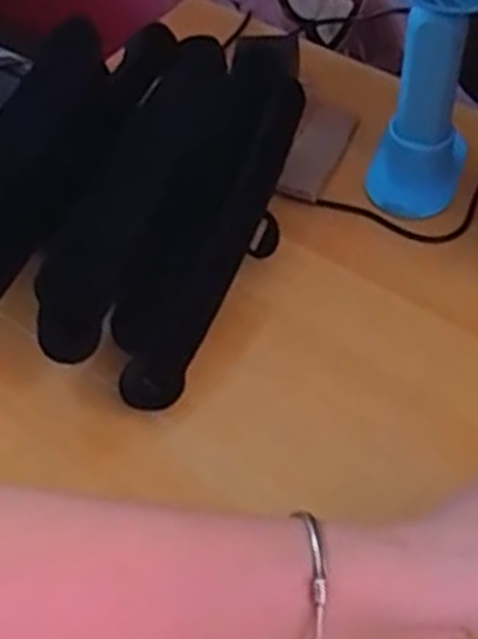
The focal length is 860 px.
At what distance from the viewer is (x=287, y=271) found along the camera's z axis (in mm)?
488

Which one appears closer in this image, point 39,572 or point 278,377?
point 39,572

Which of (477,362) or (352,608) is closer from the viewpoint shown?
(352,608)

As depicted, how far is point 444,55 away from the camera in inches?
18.19

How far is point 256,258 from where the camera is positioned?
18.78 inches

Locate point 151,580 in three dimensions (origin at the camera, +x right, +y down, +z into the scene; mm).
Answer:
(-26, 79, 266)

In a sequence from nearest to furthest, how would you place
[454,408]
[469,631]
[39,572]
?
[39,572] → [469,631] → [454,408]

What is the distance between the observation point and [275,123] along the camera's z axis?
482 mm

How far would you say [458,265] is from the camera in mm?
491

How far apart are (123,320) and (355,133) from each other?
8.95 inches

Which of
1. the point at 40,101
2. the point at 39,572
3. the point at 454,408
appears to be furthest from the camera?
the point at 40,101

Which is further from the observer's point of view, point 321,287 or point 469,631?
point 321,287

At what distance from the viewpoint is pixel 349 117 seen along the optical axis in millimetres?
568

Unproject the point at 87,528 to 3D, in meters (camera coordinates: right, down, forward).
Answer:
(-0.046, 0.063, 0.267)

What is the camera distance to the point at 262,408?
18.39 inches

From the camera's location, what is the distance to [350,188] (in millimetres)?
521

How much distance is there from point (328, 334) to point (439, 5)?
7.28 inches

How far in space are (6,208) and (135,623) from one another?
25.0 centimetres

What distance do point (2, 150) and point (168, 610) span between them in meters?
0.298

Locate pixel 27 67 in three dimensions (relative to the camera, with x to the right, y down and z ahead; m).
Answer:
(-0.131, -0.156, 0.533)

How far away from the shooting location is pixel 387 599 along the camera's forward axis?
28.2 cm

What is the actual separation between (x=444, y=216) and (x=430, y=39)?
10.7 centimetres

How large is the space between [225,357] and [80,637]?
0.767 ft
